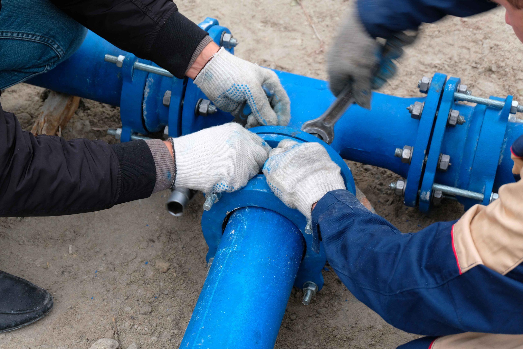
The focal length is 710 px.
Relative to the camera, is the galvanized bolt thread at (142, 66) nearer than the glove cuff at (317, 189)? Format: JSON
Answer: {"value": false}
How far into the scene is point (474, 175), counting from the camera (cm)? Format: JSON
Answer: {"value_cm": 118.1}
point (492, 234) or point (79, 149) nearer to camera
Format: JSON
Answer: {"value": "point (492, 234)"}
The glove cuff at (317, 189) and the white knitted glove at (243, 88): distance (cm)? Format: JSON
Answer: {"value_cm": 24.1}
